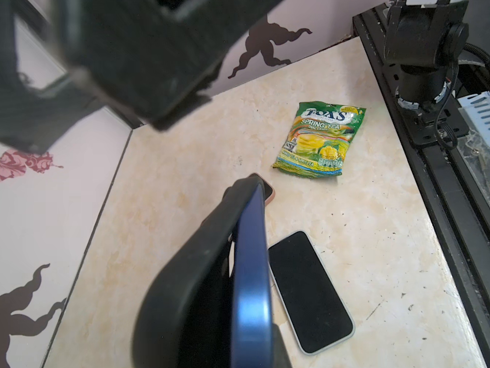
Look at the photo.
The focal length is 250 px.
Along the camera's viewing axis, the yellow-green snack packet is 0.45 metres out.
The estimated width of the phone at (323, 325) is 0.07 metres.
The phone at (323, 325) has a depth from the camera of 0.31 metres.
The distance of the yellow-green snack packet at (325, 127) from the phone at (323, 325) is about 0.31 metres.
